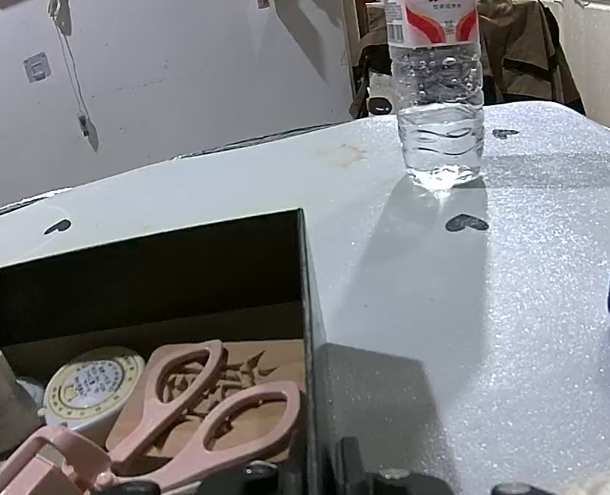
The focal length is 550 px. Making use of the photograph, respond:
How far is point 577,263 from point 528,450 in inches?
5.46

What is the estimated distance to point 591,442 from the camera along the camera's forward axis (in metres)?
0.171

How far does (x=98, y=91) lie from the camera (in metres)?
1.084

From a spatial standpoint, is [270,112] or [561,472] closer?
[561,472]

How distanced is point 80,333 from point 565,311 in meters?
0.234

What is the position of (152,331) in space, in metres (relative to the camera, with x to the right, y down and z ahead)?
(-0.070, 0.037, 0.245)

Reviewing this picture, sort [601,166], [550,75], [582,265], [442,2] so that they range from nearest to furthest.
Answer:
[582,265] → [442,2] → [601,166] → [550,75]

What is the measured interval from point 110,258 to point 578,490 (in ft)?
0.675

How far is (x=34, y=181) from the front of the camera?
1.141 meters

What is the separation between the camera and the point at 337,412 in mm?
211

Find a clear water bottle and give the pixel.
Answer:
(433, 42)

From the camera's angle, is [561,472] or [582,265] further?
[582,265]

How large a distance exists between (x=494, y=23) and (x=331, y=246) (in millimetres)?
891

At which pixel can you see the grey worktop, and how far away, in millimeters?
(464, 317), 253 millimeters

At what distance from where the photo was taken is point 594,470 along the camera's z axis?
6.30 inches

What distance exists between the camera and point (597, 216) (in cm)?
32.0

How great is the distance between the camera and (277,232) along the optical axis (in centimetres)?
22.7

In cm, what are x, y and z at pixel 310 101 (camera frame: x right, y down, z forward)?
(1.0, -31.2, 115.1)

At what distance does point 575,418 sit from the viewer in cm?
18.3
